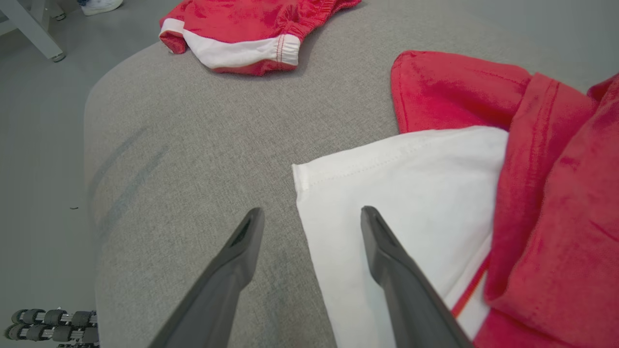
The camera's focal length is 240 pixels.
I'm checking: pixel (403, 36) further than 50 cm from the camera? True or false?
=> false
From pixel (411, 213), how far is pixel (403, 36)?
=> About 20.4 cm.
Of pixel (411, 213) and pixel (364, 117), which lies nearer to the camera?
=> The closer one is pixel (411, 213).
How far is pixel (501, 58) from me, looking through this camera?
=> I'd say 19.9 cm.
the camera and pixel (325, 207) more than 30 cm apart? True or false?
=> false
Calculate the distance from pixel (210, 87) to pixel (313, 23).
=> Estimated: 12.1 cm.
Find the distance between pixel (210, 87) and the camera.
=> It's 22.9 cm away.
Say how far pixel (325, 207) is from pixel (501, 58).
=> That's roughly 20.9 cm.
